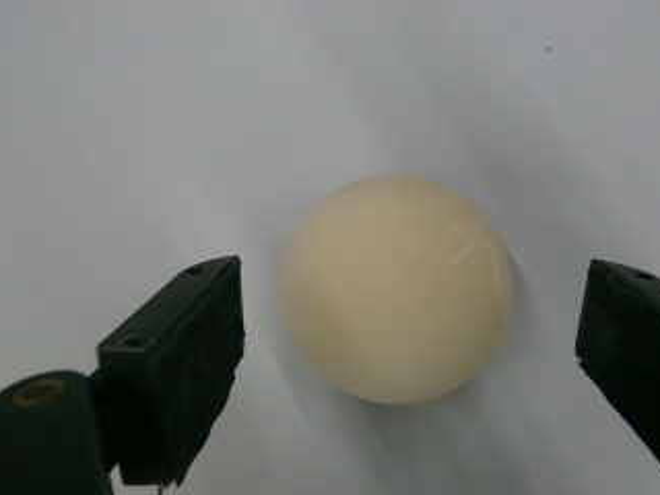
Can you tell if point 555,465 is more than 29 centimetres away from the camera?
no
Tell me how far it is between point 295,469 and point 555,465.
~8 centimetres
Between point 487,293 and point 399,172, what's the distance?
~6 centimetres
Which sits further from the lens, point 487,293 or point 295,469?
point 295,469
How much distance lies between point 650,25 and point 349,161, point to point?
~13 centimetres
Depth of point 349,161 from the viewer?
~16 centimetres
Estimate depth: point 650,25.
~16 centimetres
